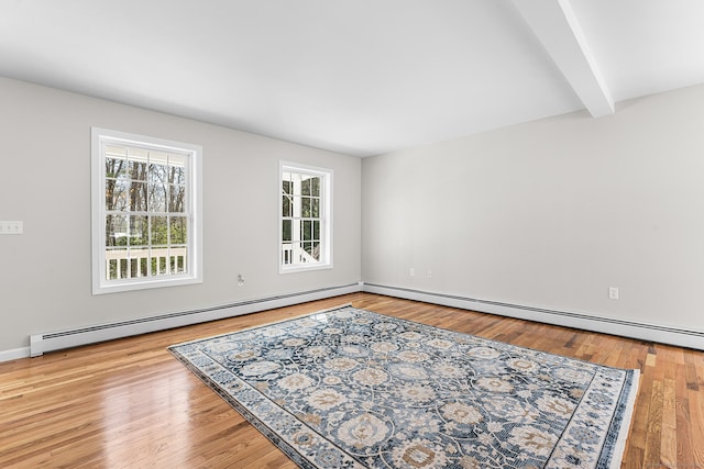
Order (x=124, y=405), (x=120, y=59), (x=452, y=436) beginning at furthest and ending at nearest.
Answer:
(x=120, y=59) > (x=124, y=405) > (x=452, y=436)

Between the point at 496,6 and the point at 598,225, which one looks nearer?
the point at 496,6

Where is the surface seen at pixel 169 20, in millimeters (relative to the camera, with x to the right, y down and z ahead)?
(-1229, -1448, 2264)

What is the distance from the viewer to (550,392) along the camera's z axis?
2.39 meters

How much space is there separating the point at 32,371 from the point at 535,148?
5.81 m

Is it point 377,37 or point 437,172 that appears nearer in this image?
point 377,37

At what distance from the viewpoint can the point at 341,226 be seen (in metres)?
6.24

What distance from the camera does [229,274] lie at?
4648 mm

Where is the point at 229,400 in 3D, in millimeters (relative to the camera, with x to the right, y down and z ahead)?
(-845, 1144, 2309)

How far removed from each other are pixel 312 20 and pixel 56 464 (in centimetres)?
294

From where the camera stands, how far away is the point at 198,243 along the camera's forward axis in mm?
4355

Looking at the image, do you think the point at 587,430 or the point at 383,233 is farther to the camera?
the point at 383,233

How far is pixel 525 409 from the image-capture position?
7.13 ft

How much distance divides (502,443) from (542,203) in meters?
3.39

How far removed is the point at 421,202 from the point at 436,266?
1.09 m

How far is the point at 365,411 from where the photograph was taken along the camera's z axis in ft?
7.09

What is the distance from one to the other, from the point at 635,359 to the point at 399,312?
2597 mm

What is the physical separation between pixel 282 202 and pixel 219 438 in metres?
3.80

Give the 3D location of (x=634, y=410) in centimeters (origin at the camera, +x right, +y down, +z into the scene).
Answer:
(183, 114, 217)

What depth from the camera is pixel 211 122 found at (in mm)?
4379

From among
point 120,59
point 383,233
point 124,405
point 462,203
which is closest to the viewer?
point 124,405

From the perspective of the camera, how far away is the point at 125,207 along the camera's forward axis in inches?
154

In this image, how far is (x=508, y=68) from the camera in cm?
300
